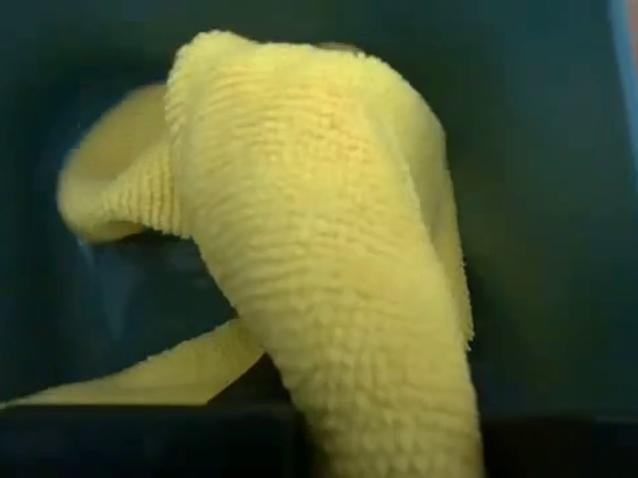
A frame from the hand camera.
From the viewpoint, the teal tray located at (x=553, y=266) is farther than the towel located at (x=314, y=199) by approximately three centimetres.
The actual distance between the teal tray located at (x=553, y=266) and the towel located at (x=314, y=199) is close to six centimetres.
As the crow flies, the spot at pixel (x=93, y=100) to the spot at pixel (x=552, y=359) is fourteen centimetres.
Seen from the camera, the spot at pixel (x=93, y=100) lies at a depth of twelve centimetres.
